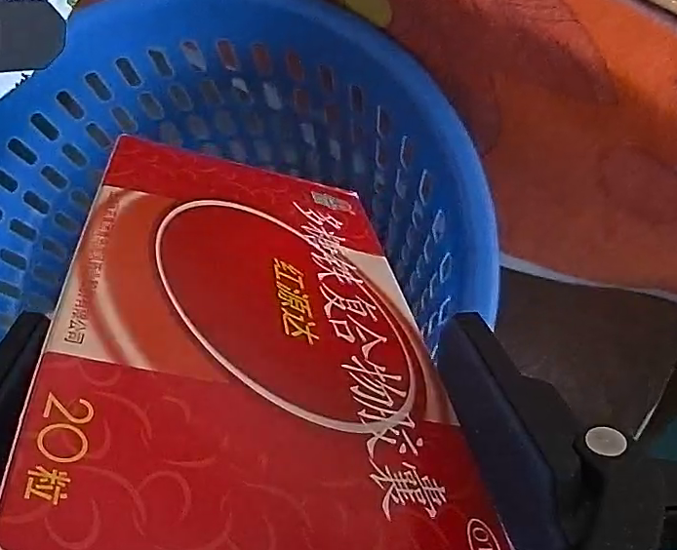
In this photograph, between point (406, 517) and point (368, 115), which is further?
point (368, 115)

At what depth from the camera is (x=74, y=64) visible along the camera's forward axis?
253 mm

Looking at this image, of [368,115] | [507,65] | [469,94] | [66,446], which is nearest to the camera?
[66,446]

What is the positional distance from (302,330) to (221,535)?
0.160ft

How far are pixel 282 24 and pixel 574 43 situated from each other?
0.413 feet

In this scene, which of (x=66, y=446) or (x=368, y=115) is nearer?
(x=66, y=446)

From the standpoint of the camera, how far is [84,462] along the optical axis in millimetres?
73

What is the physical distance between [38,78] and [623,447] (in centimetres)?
27.5

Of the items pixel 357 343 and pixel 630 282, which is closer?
pixel 357 343

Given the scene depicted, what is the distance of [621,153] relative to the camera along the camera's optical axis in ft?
0.627

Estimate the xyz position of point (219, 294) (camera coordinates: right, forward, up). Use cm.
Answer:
(-2.3, 11.4, -0.4)

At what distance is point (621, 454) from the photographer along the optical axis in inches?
3.05

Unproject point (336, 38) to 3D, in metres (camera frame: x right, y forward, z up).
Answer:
(0.000, 0.225, 0.093)

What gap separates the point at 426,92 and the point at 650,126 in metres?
0.082

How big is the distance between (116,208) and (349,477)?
77 mm

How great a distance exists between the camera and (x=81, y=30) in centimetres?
23.8

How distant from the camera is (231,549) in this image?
0.233 ft

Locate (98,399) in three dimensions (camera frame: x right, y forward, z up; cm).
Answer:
(-3.5, 8.3, -2.0)

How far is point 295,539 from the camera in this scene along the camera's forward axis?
0.076 m

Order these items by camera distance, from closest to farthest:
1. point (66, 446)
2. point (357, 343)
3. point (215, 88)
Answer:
point (66, 446), point (357, 343), point (215, 88)

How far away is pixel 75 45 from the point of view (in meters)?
0.244

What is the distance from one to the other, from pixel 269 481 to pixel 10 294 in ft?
0.874

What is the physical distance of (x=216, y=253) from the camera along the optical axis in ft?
0.409
